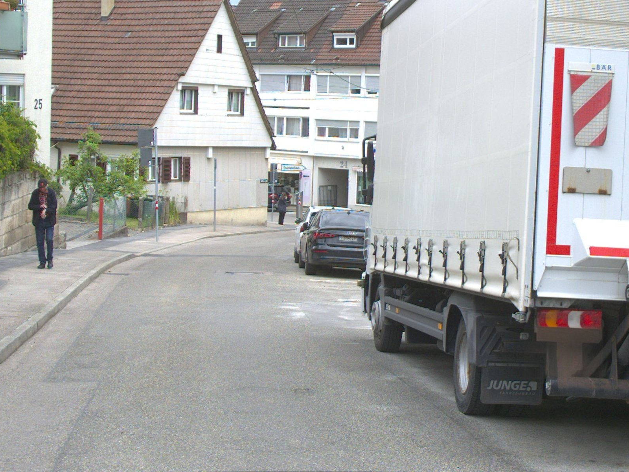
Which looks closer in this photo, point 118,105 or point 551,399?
point 551,399

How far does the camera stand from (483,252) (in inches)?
358

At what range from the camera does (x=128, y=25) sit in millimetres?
61025

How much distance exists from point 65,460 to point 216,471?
1009mm

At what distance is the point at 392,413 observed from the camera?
9.97 meters

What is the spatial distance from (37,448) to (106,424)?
0.91m

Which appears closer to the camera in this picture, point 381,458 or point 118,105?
point 381,458

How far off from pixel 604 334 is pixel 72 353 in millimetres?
7355

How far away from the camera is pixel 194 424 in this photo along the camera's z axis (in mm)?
9375

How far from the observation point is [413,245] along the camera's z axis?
11.9m

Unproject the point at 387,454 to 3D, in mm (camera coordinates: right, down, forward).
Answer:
(457, 1349, 8402)

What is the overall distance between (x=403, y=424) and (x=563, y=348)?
2.04 m

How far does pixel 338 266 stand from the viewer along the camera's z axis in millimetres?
28603

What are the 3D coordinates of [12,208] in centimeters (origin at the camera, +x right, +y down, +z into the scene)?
(-625, -57, 2776)

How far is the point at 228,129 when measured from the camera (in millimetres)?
59946

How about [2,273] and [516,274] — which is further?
[2,273]

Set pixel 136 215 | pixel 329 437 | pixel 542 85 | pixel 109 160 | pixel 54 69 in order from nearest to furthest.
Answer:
pixel 542 85
pixel 329 437
pixel 54 69
pixel 136 215
pixel 109 160

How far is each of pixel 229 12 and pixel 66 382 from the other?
1896 inches

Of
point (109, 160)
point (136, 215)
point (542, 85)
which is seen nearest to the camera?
point (542, 85)

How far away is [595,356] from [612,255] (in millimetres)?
592

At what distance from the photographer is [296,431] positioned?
9.13m

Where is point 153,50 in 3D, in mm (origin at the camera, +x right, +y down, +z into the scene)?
(-7114, -8136, 59267)

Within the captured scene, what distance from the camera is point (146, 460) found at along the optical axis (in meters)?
8.12
